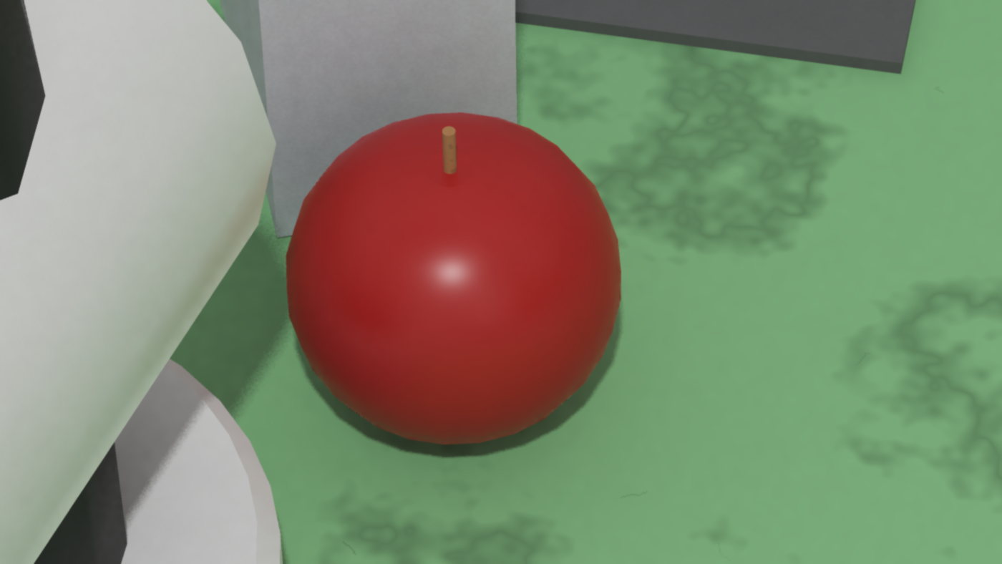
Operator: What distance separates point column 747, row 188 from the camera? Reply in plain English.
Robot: Roughly 85.8 centimeters from the viewpoint.
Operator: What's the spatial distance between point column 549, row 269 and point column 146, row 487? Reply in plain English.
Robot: approx 8.5 centimeters
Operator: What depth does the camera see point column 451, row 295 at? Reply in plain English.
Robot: Depth: 77.0 centimeters.
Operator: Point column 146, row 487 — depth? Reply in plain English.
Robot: Approximately 76.0 centimeters.
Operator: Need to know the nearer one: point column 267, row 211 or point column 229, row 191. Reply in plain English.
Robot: That would be point column 229, row 191.
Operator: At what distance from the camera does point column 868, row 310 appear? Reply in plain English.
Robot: About 83.5 centimeters.
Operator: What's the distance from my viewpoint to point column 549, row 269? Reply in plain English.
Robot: I'd say 77.5 centimeters.
